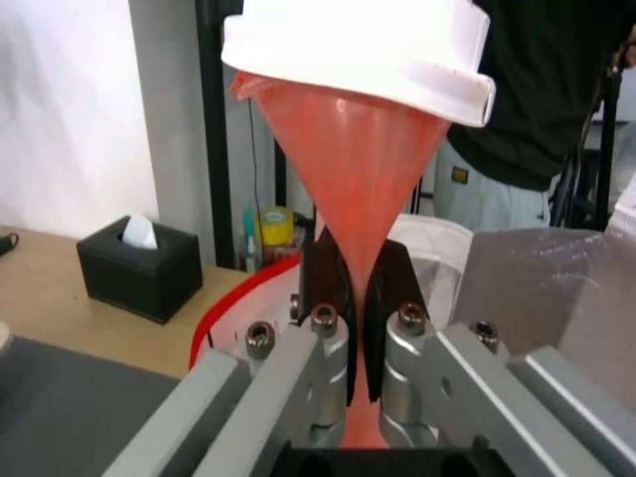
Question: Which is more close to camera, the cup @ 355,173 or pixel 163,87? Tell me briefly.
Answer: The cup @ 355,173.

Question: depth of pixel 307,136
Round it. Tell me briefly.
Answer: I'd say 9 cm.

Question: In this picture, how far from the camera is pixel 152,165? Round it. Tell me briefly.
Answer: 73 cm or so.

Question: What's the z-distance of pixel 560,146 from the camera? Round it. Tell me briefly.
Answer: I'd estimate 79 cm.

Question: what is distance of pixel 381,280 to the camera
Round it. Tell me briefly.
Answer: Depth: 11 cm.

